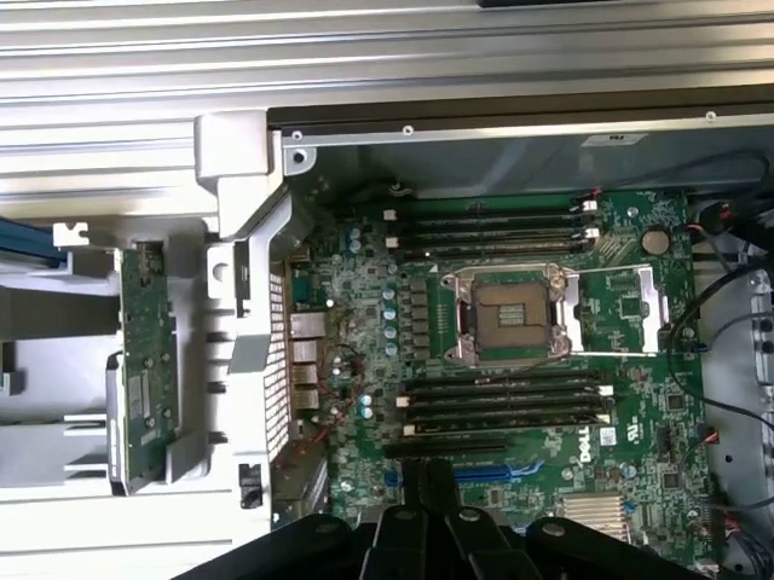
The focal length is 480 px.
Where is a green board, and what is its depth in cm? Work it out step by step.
Location: (143, 419)
Edges: (140, 244), (144, 483)
Apparent size = √((144 − 140)² + (483 − 244)²) = 239 px
Real size ≈ 16.1 cm
Distance from the camera = focal length × real size / apparent size = 480 × 16.1 / 239 = 32.3 cm
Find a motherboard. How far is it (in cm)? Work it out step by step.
Location: (481, 332)
Edges: (494, 198), (503, 515)
Apparent size = √((503 − 494)² + (515 − 198)²) = 317 px
Real size ≈ 23.9 cm
Distance from the camera = focal length × real size / apparent size = 480 × 23.9 / 317 = 36.2 cm
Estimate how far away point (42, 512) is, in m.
0.37
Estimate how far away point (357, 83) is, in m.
0.39
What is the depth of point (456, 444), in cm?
35.4
